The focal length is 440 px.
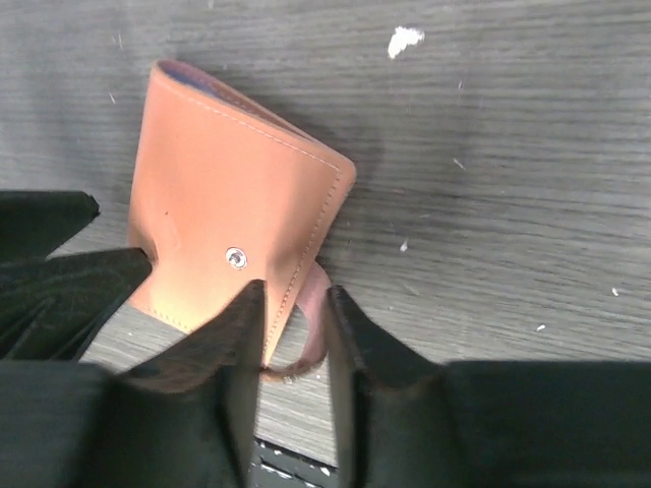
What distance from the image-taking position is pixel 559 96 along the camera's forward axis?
113 mm

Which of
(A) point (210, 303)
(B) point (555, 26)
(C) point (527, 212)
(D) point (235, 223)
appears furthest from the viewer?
(A) point (210, 303)

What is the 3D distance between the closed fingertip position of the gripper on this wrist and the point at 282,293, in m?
0.011

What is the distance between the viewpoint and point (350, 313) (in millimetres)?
114

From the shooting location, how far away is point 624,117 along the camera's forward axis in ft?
0.360

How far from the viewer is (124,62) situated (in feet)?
0.527

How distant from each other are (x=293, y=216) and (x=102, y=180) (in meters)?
0.106

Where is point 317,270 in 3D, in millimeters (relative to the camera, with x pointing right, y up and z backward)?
(-3, -10, -162)

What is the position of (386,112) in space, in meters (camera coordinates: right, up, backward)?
(0.018, 0.039, -0.132)

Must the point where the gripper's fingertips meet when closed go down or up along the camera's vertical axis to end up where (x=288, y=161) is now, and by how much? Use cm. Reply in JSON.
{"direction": "up", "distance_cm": 4.3}

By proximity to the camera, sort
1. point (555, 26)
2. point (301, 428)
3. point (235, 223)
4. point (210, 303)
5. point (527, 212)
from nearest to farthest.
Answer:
point (555, 26), point (527, 212), point (235, 223), point (210, 303), point (301, 428)

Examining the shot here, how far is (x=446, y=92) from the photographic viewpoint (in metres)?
0.123

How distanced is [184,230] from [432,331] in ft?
0.320

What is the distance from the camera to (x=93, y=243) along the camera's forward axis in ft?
0.711

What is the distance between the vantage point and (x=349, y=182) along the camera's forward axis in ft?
0.439

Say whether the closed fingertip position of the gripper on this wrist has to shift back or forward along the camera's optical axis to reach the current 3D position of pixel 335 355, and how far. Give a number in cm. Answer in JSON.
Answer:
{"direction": "back", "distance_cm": 4.0}

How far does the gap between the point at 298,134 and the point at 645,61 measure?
8.8cm

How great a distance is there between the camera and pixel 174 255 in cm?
16.7

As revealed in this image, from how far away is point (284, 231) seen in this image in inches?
5.75

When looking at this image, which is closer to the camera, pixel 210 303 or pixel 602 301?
pixel 602 301

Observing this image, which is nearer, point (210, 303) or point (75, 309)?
point (75, 309)

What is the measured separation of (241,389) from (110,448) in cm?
5.8

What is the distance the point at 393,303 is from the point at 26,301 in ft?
0.399

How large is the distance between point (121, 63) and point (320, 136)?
84mm

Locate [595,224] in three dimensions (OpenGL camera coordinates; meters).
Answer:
(0.073, 0.005, -0.123)

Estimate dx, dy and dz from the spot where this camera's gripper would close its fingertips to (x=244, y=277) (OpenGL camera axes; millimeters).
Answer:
(-19, 5, -12)

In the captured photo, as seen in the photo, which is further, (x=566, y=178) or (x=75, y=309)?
(x=75, y=309)
